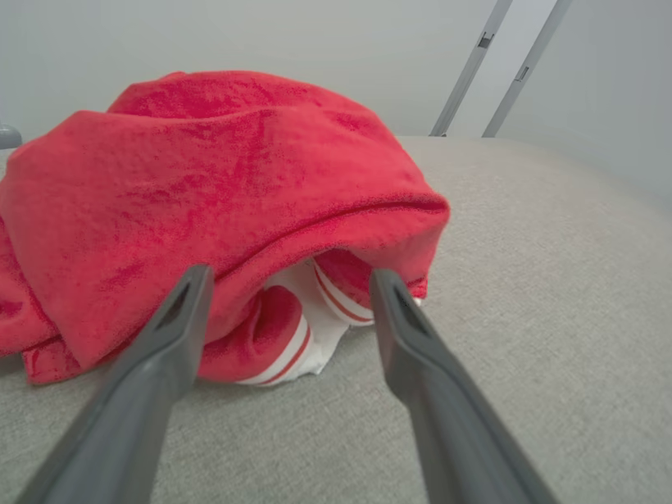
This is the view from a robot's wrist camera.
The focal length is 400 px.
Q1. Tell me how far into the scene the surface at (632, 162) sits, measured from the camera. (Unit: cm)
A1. 82.4 centimeters.

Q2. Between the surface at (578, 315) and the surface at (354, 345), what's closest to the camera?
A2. The surface at (354, 345).

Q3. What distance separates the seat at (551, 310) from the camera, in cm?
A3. 26.8 centimeters.

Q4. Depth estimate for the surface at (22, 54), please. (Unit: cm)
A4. 44.6 centimeters.

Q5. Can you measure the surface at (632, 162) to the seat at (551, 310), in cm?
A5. 73.9 centimeters.

